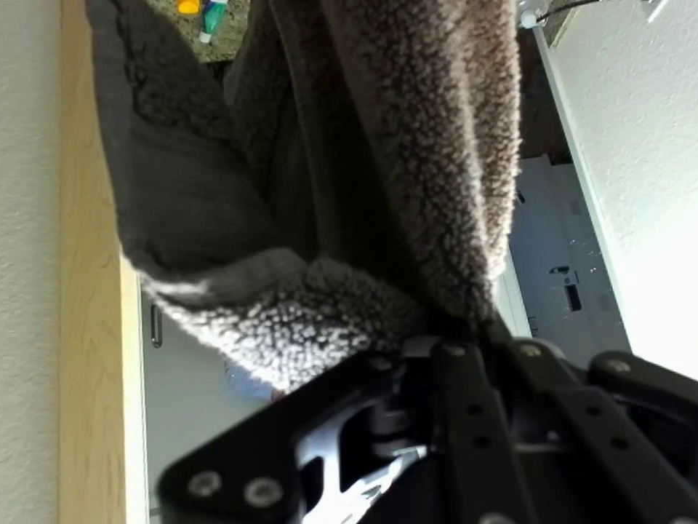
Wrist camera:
At what distance from the camera does the spot at x=25, y=92 appear? Measure in millimetres. Just the number.
562

Compare the depth of the spot at x=602, y=147 and the spot at x=326, y=486. Which is farther?
spot at x=602, y=147

How long would a straight line from the spot at x=5, y=255 to the spot at x=665, y=470 be? Measure in millimetres. Just the number.
573

what depth is the spot at x=665, y=470 at
Measure in millimetres. Just the number.
77

what depth is the spot at x=601, y=135 at
Measure in millimetres. Just the number.
1179

What's the distance to the spot at x=382, y=316 from the camera position? Measure in millimetres. Just the number.
134

Estimate the camera's range to the spot at x=5, y=255. Measure in millimetres. Just the number.
514

